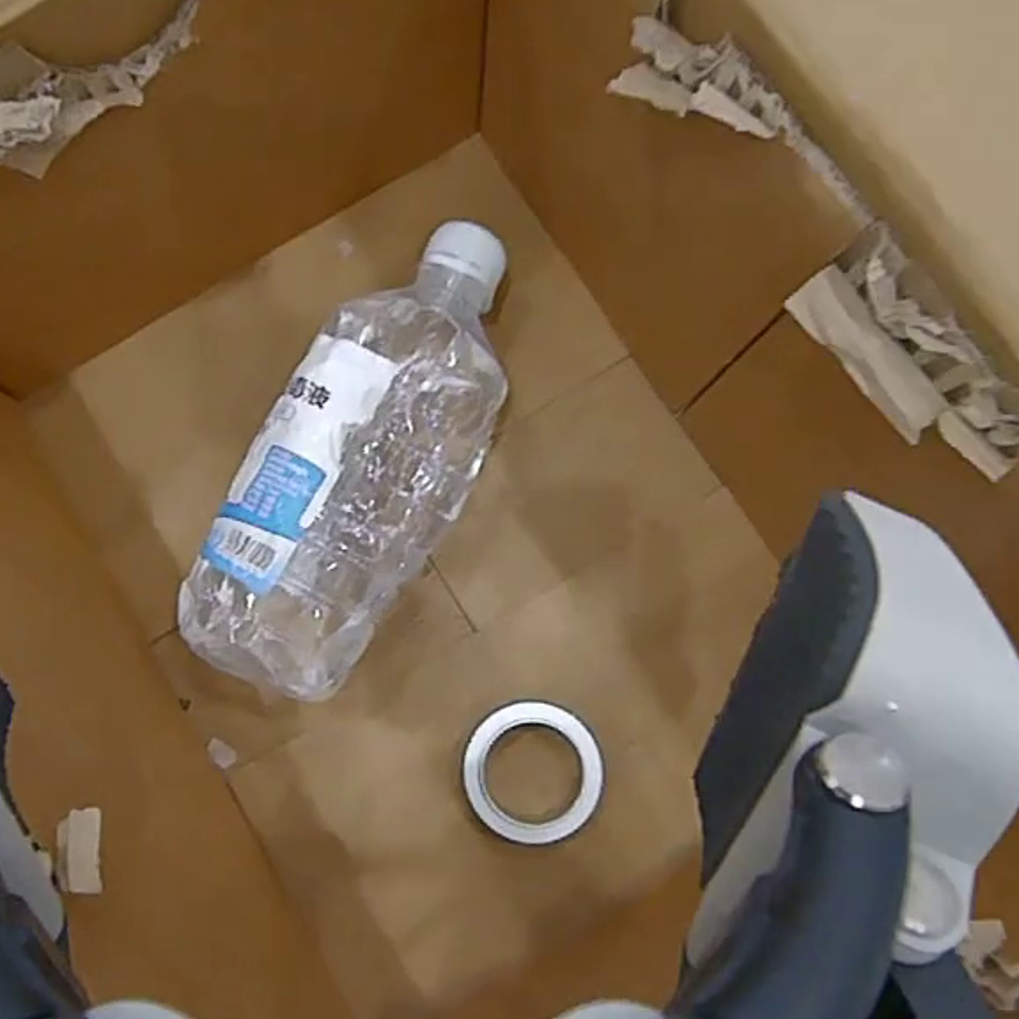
longest dimension the bottle
No need to be exact. Answer in a sentence.
At its longest, the bottle measures roughly 18 centimeters.
Hey, how wide's the bottle? No need to be exact. Answer in a sentence.
Edge to edge, the bottle spans 8 centimeters.
Give me the depth of the bottle. No need to be exact. Answer in a sentence.
From the lens, the bottle is about 30 centimeters away.
